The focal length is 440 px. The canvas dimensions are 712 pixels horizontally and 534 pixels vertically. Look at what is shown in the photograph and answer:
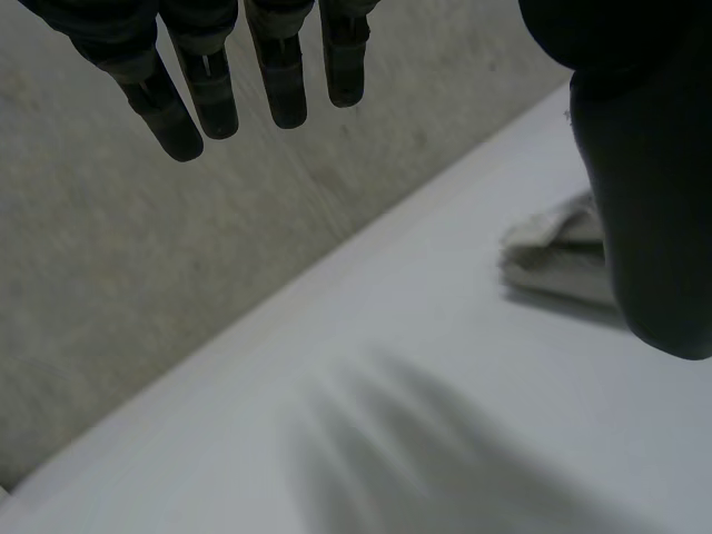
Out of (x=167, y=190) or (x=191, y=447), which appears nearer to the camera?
(x=191, y=447)

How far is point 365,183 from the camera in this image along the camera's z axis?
0.711 m

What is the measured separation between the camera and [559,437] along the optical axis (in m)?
0.185

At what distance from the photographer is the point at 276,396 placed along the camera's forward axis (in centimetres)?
35.9

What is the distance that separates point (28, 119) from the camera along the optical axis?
536mm

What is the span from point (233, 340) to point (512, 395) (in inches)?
16.80

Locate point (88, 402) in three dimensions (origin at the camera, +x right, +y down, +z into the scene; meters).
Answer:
(-0.368, 0.180, 0.593)

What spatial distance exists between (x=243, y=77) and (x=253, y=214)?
0.643ft

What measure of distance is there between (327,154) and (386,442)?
1.728 ft

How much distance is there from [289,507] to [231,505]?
49mm

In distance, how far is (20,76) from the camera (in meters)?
0.529

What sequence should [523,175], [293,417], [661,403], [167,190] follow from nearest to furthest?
[661,403] < [293,417] < [523,175] < [167,190]

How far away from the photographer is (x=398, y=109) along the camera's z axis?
720 millimetres

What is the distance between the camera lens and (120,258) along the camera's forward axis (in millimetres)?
590

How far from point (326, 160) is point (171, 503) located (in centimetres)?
51.4

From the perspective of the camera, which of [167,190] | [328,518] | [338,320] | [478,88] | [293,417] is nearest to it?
[328,518]

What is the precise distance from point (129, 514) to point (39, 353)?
0.353 metres

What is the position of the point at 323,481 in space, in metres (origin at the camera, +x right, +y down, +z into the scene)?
(-0.019, 0.115, 0.238)

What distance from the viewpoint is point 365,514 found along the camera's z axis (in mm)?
202

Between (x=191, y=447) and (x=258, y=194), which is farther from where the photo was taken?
(x=258, y=194)

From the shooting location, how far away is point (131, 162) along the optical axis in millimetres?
583

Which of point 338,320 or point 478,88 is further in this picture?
point 478,88

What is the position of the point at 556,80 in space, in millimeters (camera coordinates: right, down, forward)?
(386, -367, 837)
